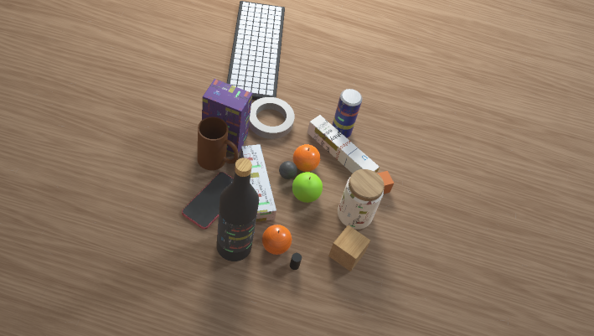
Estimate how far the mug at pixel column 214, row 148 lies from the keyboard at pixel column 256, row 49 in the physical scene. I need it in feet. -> 1.4ft
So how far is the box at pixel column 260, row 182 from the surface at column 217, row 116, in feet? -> 0.6ft
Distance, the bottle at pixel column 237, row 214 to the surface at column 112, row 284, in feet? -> 1.0ft
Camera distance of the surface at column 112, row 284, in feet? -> 4.4ft
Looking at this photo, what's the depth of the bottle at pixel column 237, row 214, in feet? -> 4.1ft
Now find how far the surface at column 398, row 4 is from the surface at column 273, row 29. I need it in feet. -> 1.4ft
